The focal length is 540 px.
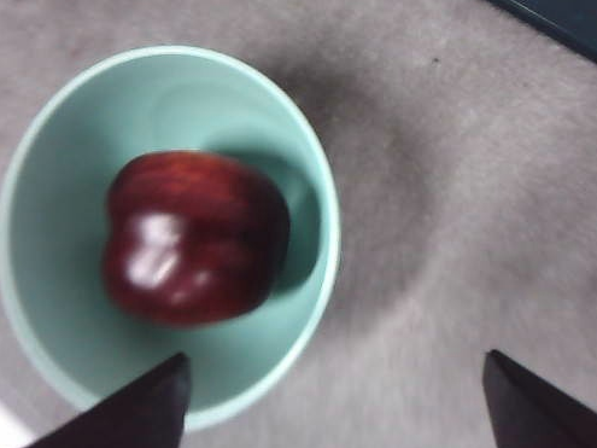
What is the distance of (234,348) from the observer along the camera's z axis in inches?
8.09

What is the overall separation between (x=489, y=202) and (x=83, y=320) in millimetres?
157

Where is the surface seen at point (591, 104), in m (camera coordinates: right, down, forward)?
(0.105, -0.043, 0.191)

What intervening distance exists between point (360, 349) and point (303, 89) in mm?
107

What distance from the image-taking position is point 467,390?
0.648 feet

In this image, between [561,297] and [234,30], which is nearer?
[561,297]

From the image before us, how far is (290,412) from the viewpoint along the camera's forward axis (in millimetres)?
218

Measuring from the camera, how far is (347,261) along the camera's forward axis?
0.214 metres

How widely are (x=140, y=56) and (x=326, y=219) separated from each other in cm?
8.0

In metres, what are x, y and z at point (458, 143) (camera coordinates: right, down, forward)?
(0.061, -0.031, 0.204)

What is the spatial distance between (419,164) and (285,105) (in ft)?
0.215

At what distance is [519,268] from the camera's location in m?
0.195

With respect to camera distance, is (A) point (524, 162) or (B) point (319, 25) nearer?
(A) point (524, 162)

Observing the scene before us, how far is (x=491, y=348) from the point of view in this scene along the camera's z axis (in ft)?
0.642

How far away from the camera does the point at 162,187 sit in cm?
17.9

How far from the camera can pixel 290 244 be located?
0.218 m

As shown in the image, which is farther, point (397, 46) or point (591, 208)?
point (397, 46)
